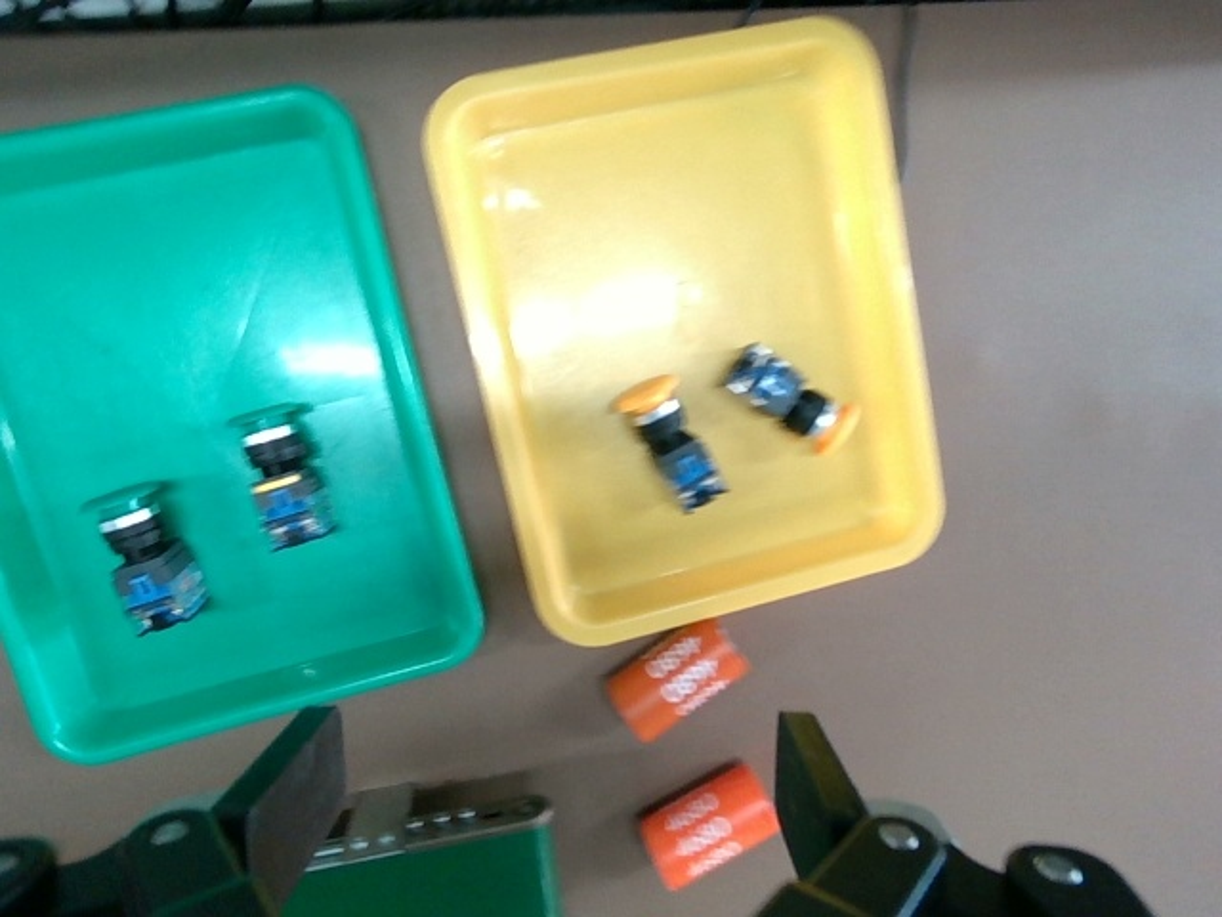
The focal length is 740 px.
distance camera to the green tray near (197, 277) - 0.415 meters
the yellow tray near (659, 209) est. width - 0.267 meters
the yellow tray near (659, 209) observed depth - 0.448 meters
